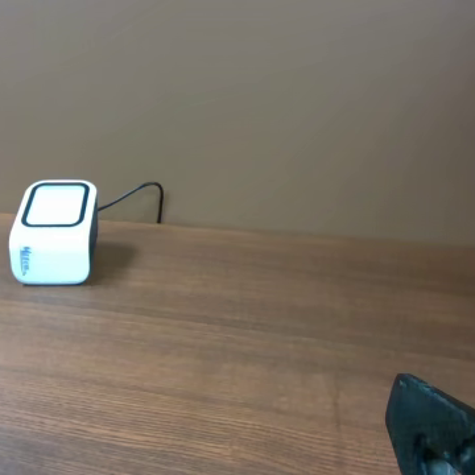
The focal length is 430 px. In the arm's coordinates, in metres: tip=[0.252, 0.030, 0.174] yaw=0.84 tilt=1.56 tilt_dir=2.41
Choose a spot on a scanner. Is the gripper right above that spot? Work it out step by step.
Scanner: pixel (56, 234)
Spot straight below the gripper: below the picture
Gap right in the picture ≈ -0.141 m
Gap up in the picture ≈ 0.358 m
Picture right, in the arm's axes = (cos(yaw), sin(yaw)) = (cos(0.84), sin(0.84)) = (0.667, 0.745)
Picture up, in the arm's axes = (-sin(yaw), cos(yaw)) = (-0.745, 0.667)
Move = gap right · picture right + gap up · picture up = -0.141 · (0.667, 0.745) + 0.358 · (-0.745, 0.667) = (-0.361, 0.134) m
Goal = tip + move = (0.252, 0.030) + (-0.361, 0.134) = (-0.109, 0.164) m
Distance to move = √((-0.361)² + 0.134²) = 0.385 m
Lined up (within 0.02 m)? 0.385 ≥ 0.02, so no
